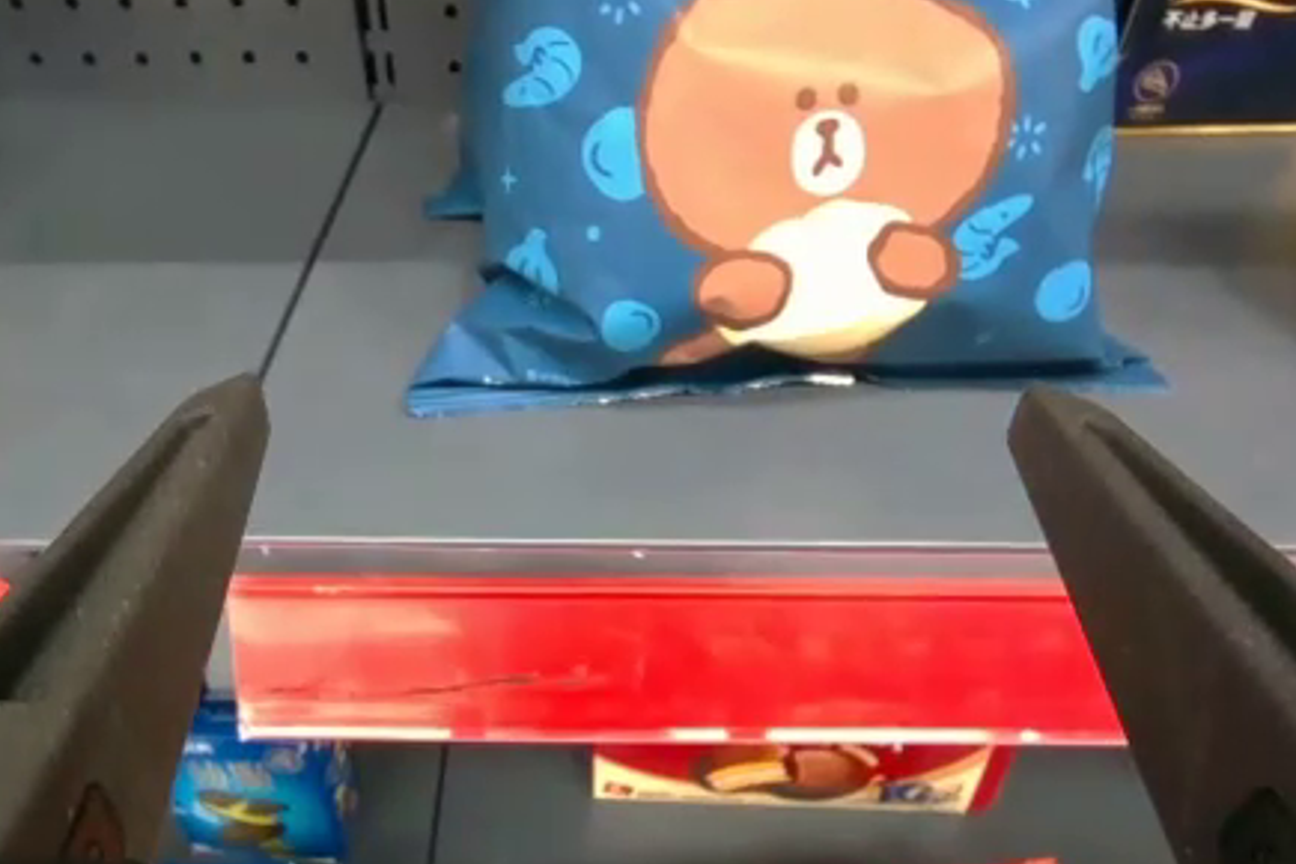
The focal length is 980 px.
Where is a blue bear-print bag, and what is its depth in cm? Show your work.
Position in the image: (782, 177)
Endpoints: (463, 159), (1109, 159)
Span in the image = 1109 - 463 = 646 px
Physical span ≈ 17.8 cm
Distance = focal length * physical span / span in the image = 980 * 17.8 / 646 = 27.0 cm
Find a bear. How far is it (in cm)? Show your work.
Position in the image: (829, 96)
Endpoints: (642, 148), (1002, 148)
Span in the image = 1002 - 642 = 360 px
Physical span ≈ 9.3 cm
Distance = focal length * physical span / span in the image = 980 * 9.3 / 360 = 25.3 cm
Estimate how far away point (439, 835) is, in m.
0.608
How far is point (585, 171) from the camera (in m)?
0.265
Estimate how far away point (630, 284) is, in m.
0.273
